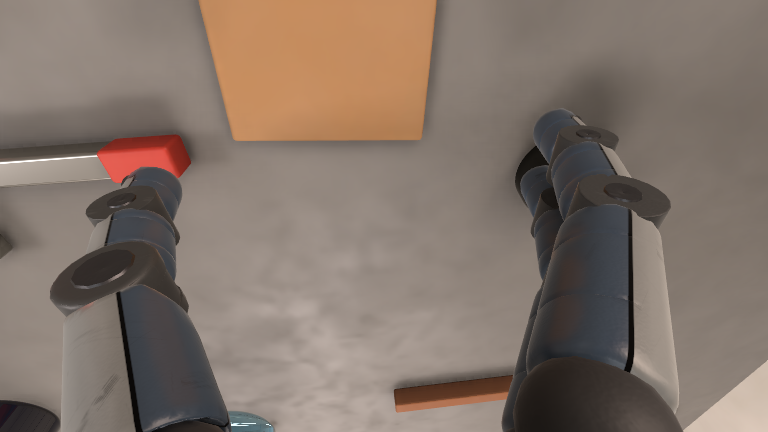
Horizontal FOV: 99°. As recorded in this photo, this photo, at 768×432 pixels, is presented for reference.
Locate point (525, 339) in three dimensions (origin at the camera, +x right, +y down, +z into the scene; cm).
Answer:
(3.3, 2.9, 7.7)

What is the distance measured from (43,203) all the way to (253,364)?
17.7 cm

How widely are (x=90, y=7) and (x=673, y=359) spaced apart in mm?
195

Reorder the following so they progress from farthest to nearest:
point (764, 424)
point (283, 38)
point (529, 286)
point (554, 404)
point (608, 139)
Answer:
point (764, 424), point (529, 286), point (283, 38), point (608, 139), point (554, 404)

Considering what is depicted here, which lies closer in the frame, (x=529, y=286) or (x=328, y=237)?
(x=328, y=237)

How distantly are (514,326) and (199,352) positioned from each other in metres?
0.261

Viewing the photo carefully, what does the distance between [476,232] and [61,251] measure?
24.2 centimetres

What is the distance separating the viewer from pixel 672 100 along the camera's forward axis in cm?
16.7

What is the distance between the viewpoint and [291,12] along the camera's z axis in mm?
126

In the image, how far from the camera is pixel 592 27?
14.3 cm

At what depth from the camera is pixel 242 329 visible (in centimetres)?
24.3

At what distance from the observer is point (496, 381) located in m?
0.315

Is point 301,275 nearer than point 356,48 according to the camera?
No

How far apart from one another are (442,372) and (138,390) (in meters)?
0.296

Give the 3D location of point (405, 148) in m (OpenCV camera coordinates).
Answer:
(0.011, -0.035, 0.169)

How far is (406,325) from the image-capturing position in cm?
25.8

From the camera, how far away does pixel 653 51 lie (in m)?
0.151

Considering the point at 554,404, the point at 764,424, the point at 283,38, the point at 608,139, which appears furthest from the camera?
the point at 764,424

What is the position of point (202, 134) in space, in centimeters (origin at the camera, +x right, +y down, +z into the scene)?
(-8.5, -3.8, 15.5)

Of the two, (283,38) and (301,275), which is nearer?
(283,38)

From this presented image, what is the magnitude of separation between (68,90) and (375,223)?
0.151 m

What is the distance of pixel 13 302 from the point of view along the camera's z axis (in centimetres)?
20.7

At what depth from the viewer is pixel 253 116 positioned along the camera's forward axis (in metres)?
0.147
